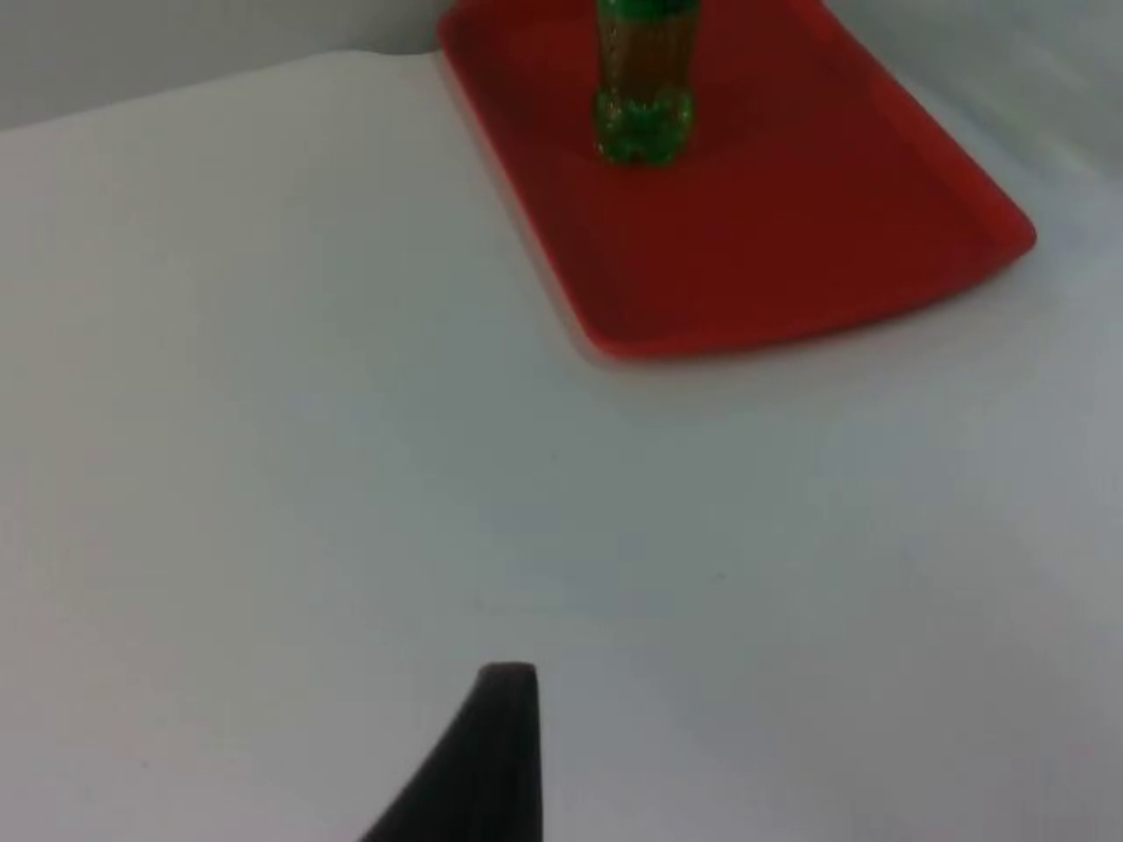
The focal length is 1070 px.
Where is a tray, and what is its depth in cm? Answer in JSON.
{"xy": [790, 227], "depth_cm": 60.6}
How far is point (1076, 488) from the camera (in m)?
0.49
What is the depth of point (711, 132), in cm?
66.2
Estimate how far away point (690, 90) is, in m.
0.63
